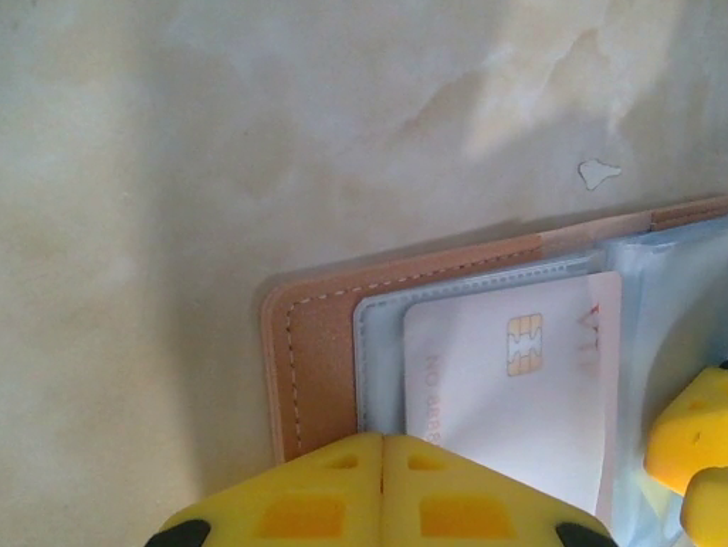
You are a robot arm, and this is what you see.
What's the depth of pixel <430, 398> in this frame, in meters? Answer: approximately 0.098 meters
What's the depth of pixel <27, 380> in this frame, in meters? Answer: approximately 0.067 meters
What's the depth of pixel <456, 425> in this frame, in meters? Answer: approximately 0.102 meters
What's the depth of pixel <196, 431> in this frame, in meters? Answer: approximately 0.080 meters
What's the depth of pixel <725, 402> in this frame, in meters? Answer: approximately 0.137 meters
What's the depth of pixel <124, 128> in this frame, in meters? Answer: approximately 0.068 meters
